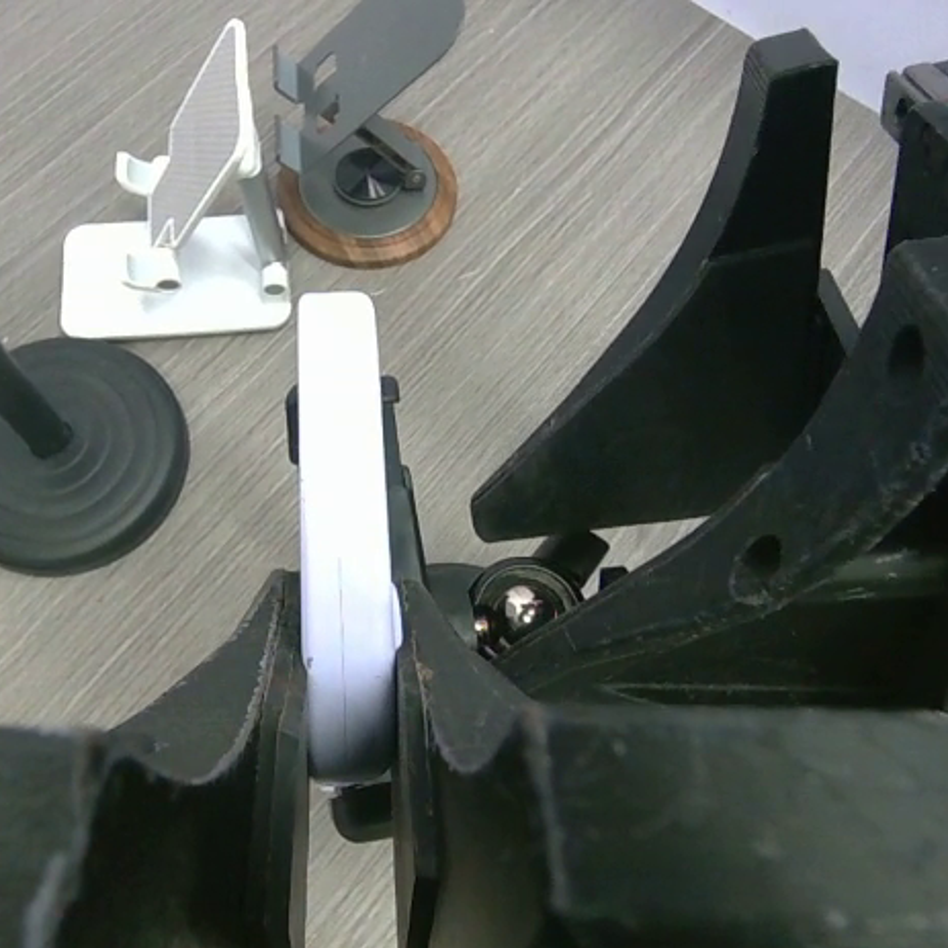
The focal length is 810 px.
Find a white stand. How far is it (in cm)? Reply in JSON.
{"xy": [351, 598], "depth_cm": 10.4}
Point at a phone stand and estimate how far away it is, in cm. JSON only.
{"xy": [209, 277], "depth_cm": 38.8}
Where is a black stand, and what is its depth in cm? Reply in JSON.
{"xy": [60, 465], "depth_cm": 34.4}
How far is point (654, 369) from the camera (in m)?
0.165
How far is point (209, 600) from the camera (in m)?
0.344
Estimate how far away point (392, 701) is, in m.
0.104
